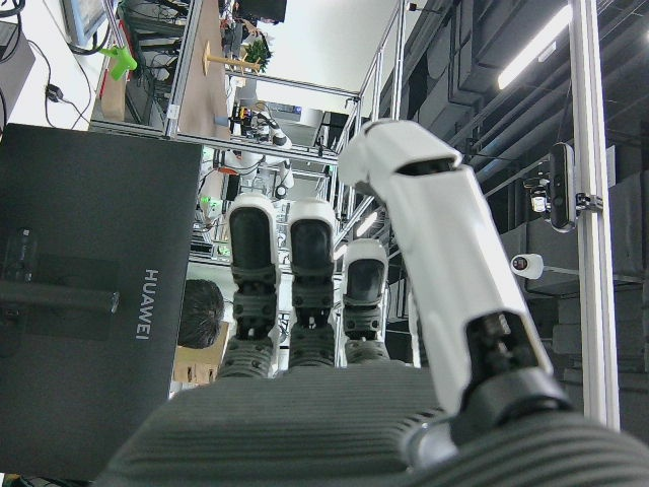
Operator: Give an estimate of the distance between point 173,182 and point 306,430.
(A) 35.8 centimetres
(B) 66.6 centimetres
Robot: B
Operator: Distance from camera to point 186,69: does it exceed 100 centimetres?
(A) Yes
(B) No
Robot: A
Operator: Based on this photo, what's the distance between point 354,177 and point 186,69?
(A) 537.2 centimetres
(B) 257.3 centimetres
Robot: B
Operator: Who's farther from the camera here, point 173,182 or point 608,459?
(A) point 608,459
(B) point 173,182
Robot: B
Operator: Point 112,294: less than 44 centimetres from camera?
(A) Yes
(B) No
Robot: B
Operator: Determine the distance from point 112,294 to point 608,459.
(A) 120.4 centimetres
(B) 67.6 centimetres
Robot: B
Operator: Give me the depth of point 306,430.
(A) 16.0 centimetres
(B) 10.6 centimetres
Robot: A
